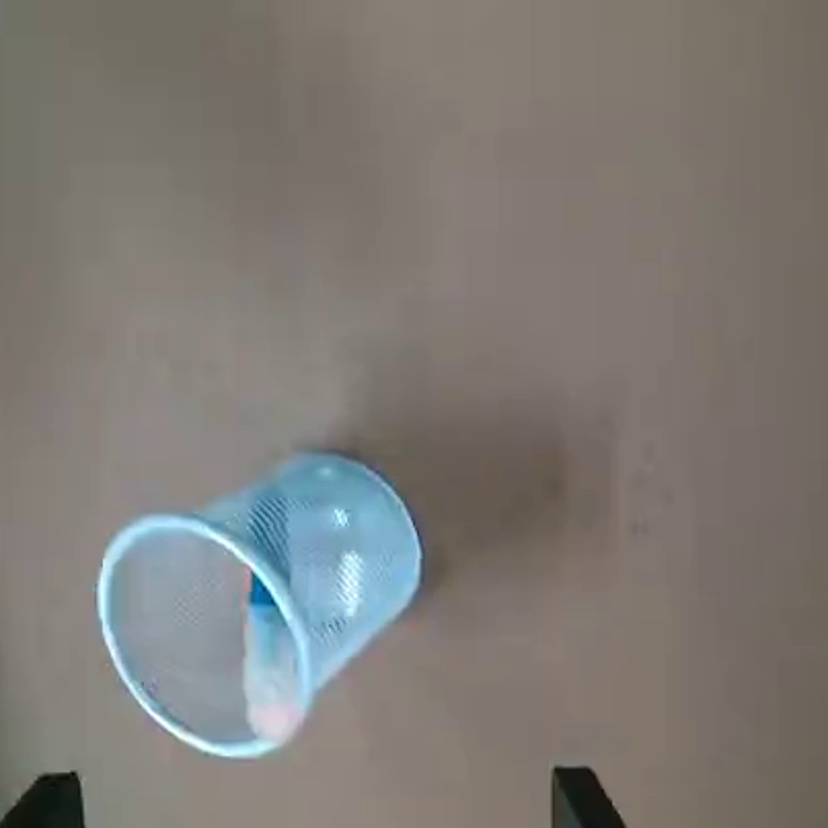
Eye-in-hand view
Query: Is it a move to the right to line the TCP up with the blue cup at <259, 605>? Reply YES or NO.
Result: NO.
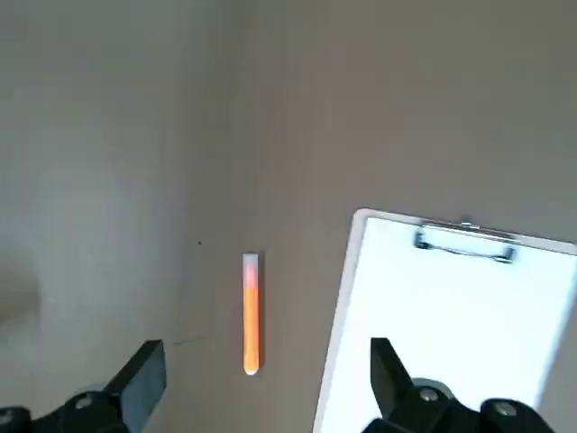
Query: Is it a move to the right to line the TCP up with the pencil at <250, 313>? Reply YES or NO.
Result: NO.
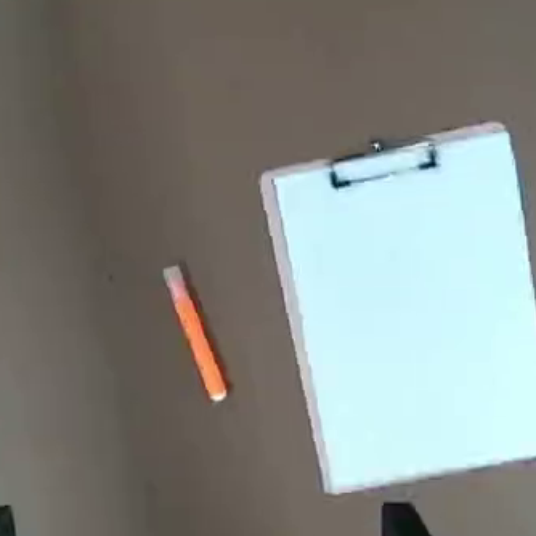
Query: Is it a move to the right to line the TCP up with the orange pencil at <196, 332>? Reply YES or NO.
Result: NO.
